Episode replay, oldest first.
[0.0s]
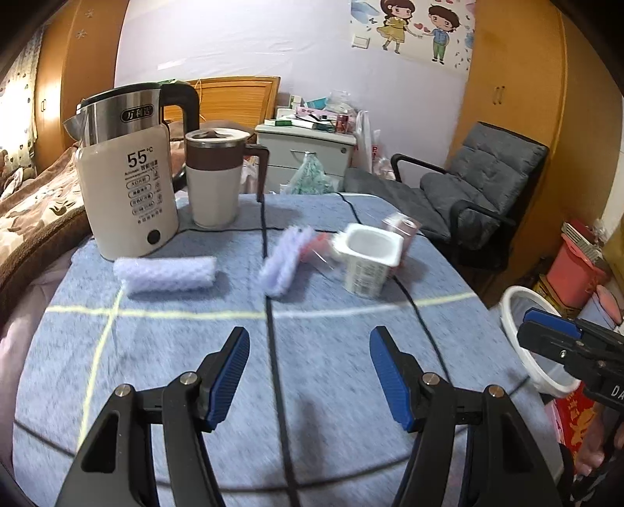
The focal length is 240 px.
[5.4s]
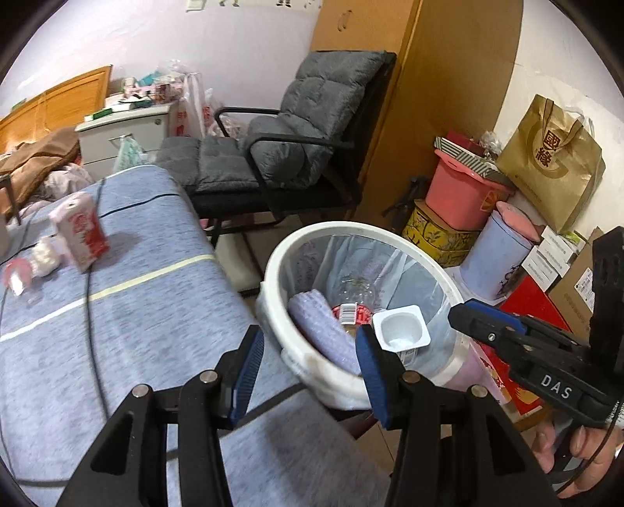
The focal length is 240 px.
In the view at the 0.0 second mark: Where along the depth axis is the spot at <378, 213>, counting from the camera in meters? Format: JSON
{"value_m": 0.437}
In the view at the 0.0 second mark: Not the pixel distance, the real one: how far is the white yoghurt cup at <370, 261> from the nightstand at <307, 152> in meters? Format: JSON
{"value_m": 0.781}
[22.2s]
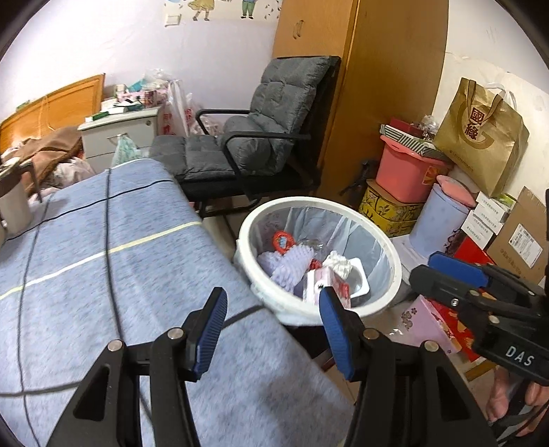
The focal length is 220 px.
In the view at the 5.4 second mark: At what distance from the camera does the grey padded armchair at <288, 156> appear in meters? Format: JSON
{"value_m": 0.515}
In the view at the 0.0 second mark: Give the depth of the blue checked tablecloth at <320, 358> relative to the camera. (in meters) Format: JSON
{"value_m": 0.194}
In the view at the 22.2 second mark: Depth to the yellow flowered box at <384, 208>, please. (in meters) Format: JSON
{"value_m": 0.752}
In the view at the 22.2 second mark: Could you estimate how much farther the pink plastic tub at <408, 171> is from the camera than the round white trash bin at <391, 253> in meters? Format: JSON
{"value_m": 0.347}
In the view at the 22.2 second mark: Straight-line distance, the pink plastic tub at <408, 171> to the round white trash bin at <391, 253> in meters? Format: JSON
{"value_m": 0.513}
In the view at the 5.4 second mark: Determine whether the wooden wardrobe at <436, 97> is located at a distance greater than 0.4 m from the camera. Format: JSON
{"value": true}
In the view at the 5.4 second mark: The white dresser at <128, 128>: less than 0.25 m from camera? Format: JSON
{"value": false}
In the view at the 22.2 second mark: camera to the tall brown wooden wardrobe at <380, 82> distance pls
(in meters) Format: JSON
{"value_m": 0.583}
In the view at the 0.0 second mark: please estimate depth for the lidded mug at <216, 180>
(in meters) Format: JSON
{"value_m": 0.282}
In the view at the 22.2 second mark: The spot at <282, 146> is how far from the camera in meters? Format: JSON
{"value_m": 0.634}
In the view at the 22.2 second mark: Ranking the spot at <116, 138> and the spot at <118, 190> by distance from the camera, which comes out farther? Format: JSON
{"value": "spot at <116, 138>"}
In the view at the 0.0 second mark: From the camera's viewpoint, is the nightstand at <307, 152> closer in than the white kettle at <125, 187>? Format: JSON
{"value": false}
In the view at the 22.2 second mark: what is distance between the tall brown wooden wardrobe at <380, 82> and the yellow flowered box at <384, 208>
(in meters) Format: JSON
{"value_m": 0.480}
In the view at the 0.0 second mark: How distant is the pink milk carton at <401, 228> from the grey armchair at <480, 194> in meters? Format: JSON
{"value_m": 0.616}
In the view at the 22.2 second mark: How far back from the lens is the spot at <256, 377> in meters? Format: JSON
{"value_m": 0.144}
